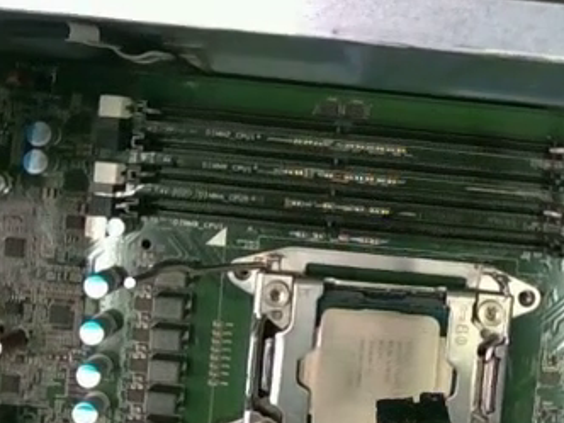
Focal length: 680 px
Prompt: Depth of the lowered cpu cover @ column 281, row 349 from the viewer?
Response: approx. 8.6 inches

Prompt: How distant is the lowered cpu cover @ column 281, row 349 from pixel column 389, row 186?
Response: approx. 2.5 inches

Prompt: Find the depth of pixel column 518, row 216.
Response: approx. 8.4 inches

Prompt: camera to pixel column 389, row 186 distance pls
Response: approx. 8.5 inches

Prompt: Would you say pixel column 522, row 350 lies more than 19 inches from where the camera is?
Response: nope

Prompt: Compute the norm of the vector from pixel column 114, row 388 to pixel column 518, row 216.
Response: approx. 5.7 inches

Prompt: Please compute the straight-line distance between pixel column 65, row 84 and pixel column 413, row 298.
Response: approx. 5.2 inches

